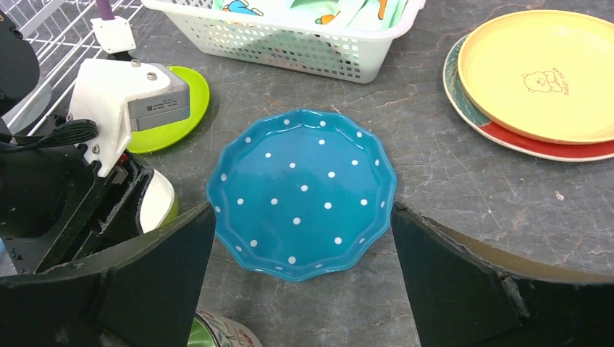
Poking the lime-green plate seen at x=154, y=139 so it moves toward the image's vertical centre line: left or right side?
left
Suppose you trimmed away the left half of the picture. Would most of the lime-green plate seen at x=154, y=139 remain?
no
